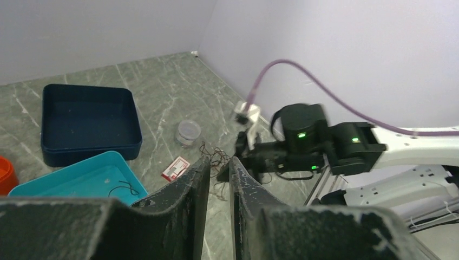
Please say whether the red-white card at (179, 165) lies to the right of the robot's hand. No.
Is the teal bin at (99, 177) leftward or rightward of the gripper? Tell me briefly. The lateral correction needed for the teal bin at (99, 177) is to the left.
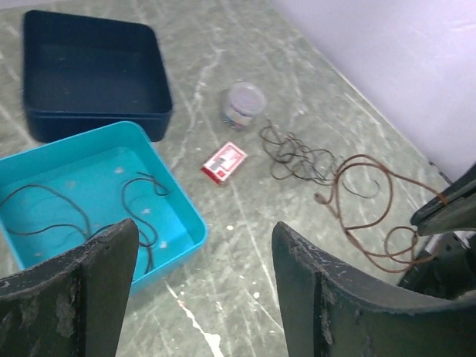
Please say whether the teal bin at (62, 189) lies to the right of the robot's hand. No.
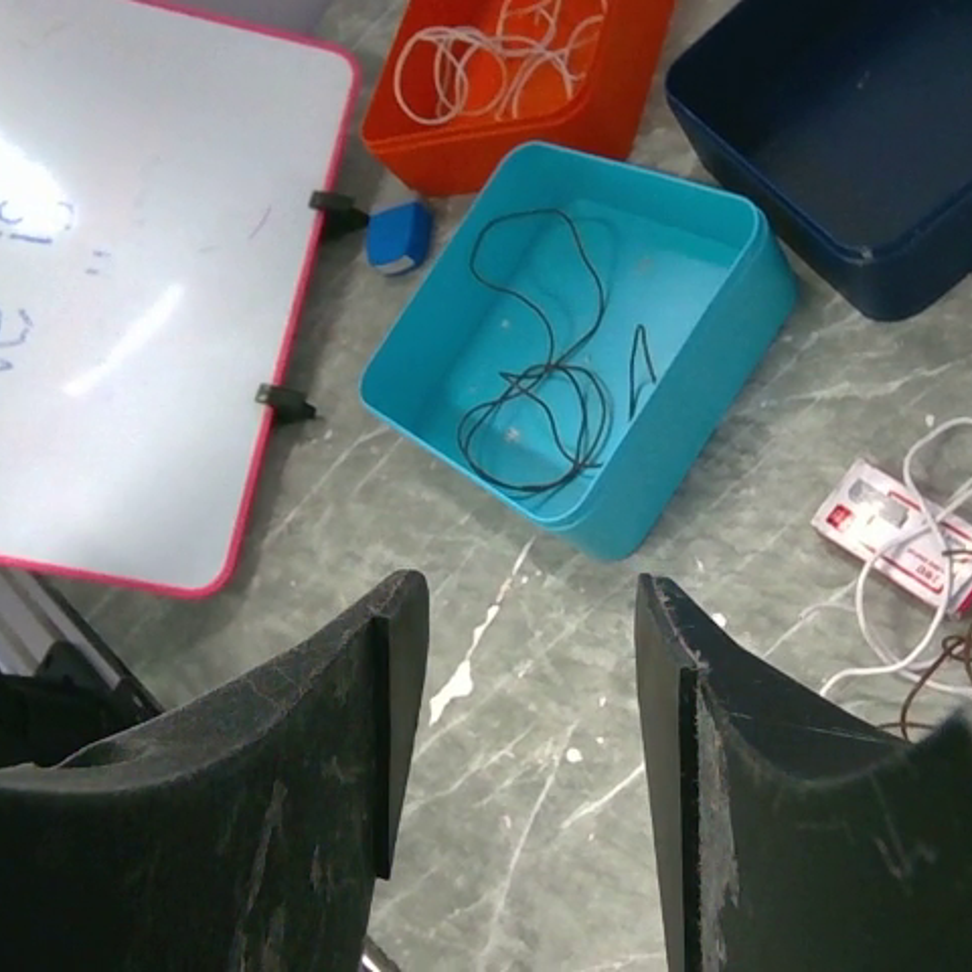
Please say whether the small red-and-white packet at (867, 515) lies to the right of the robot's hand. Yes.
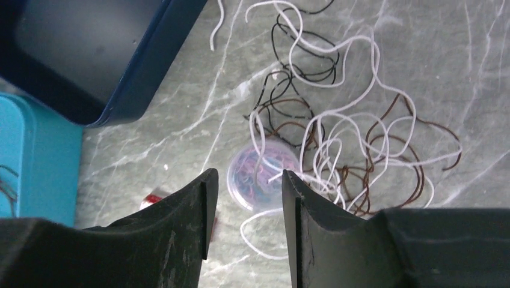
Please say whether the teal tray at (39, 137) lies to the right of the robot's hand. No.
